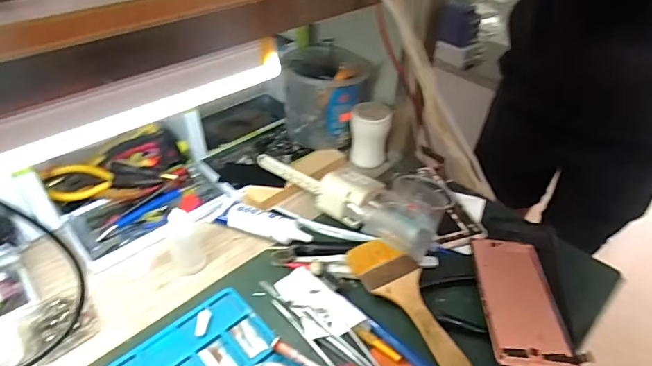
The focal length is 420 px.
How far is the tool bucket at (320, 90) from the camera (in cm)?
62.0
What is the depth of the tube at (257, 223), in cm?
50.7
